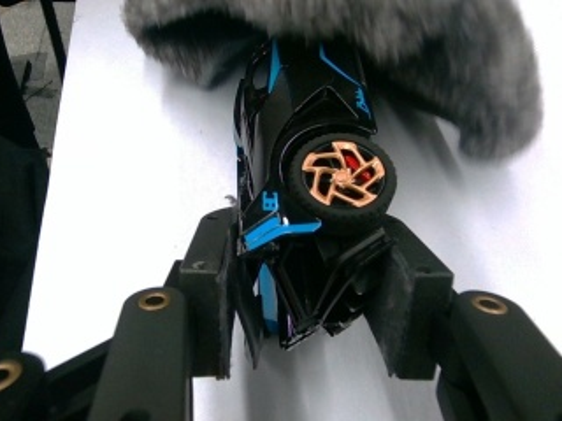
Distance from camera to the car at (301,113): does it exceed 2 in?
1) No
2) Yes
2) Yes
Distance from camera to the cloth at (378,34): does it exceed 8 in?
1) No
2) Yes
1) No
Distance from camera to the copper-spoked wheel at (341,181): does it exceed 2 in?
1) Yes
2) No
1) Yes
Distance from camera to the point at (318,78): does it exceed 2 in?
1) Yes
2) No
1) Yes
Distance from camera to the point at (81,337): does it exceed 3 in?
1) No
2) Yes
2) Yes
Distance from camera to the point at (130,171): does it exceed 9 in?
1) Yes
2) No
2) No
